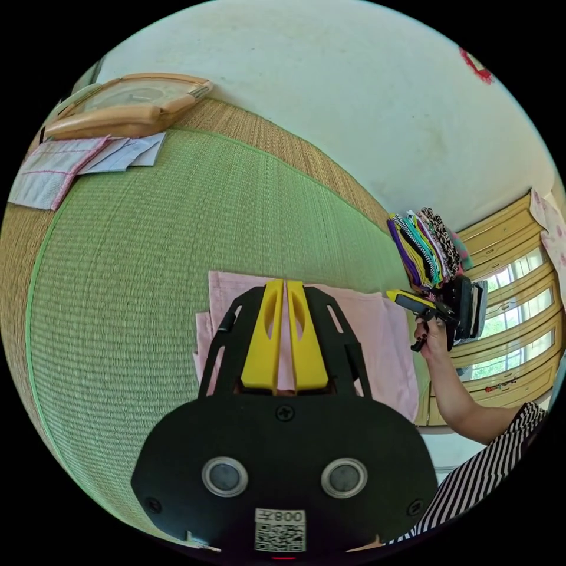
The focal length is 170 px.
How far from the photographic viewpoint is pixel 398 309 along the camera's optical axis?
680mm

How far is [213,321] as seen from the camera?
9.56 inches

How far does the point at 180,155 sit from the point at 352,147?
0.99 m

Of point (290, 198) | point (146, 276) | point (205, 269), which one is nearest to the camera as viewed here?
point (146, 276)

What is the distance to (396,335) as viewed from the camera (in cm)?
60.3

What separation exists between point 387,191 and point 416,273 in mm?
730

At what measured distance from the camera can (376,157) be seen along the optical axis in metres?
0.80

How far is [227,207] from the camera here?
0.33 metres

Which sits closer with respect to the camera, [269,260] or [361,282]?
[269,260]

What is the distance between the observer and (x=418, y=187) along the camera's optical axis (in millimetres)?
997

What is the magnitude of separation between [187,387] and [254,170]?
0.54 metres

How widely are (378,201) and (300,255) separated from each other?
1.32 m

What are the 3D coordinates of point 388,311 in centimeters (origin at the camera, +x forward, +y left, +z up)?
(61.6, -43.6, -9.5)

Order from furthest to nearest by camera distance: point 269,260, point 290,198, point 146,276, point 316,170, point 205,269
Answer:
point 316,170 > point 290,198 > point 269,260 > point 205,269 > point 146,276

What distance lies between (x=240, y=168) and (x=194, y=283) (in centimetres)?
35.4

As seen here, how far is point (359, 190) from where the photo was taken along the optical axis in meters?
0.95

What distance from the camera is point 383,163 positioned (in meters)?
0.84

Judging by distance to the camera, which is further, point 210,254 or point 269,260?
point 269,260

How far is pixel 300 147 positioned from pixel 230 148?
455mm

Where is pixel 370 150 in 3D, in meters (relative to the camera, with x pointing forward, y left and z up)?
(0.757, -0.549, 0.887)

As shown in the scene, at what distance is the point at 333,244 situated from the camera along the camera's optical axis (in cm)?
51.8

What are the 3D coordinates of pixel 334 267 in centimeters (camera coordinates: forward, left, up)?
(48.2, -14.8, 6.4)

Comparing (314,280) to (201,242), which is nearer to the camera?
(201,242)
